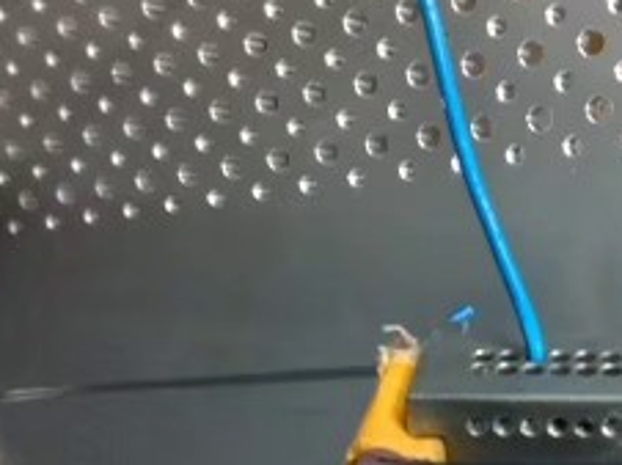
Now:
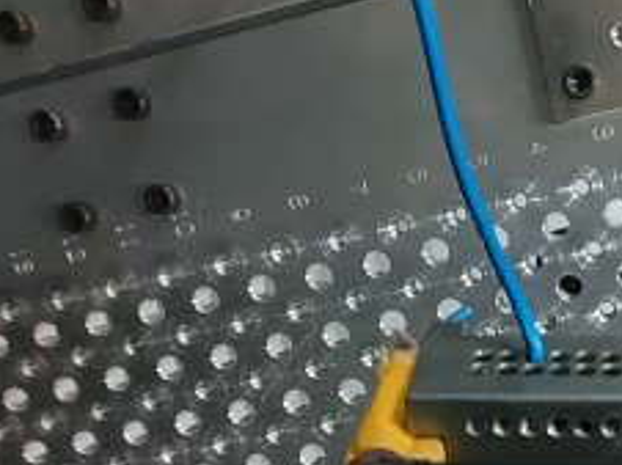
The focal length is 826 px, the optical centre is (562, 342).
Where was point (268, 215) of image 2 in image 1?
out of view
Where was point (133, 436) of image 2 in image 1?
out of view
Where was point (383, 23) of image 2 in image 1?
out of view
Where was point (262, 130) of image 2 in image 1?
out of view
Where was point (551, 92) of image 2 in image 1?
out of view
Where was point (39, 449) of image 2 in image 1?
out of view
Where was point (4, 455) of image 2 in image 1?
out of view
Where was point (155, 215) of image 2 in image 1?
out of view
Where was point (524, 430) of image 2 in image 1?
moved
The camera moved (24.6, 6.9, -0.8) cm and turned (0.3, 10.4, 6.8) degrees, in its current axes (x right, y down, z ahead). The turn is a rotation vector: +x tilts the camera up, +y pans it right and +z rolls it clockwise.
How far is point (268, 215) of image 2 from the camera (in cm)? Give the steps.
Match in image 1: out of view, so can't triangulate
Depth ≈ 27.4 cm
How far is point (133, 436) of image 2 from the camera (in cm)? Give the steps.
Match in image 1: out of view, so can't triangulate
Depth ≈ 29.7 cm
